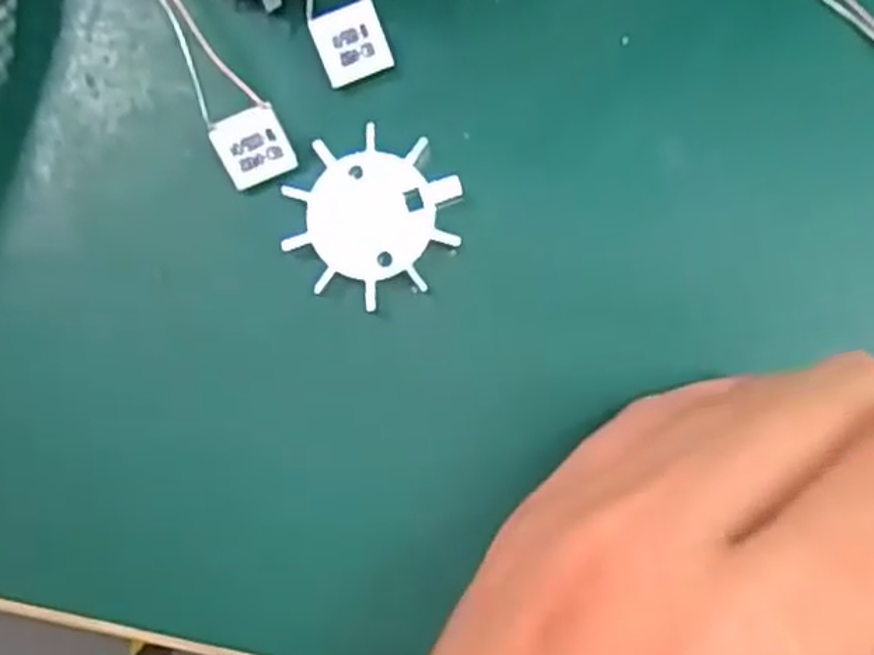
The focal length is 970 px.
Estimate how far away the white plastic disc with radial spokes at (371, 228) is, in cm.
22.3
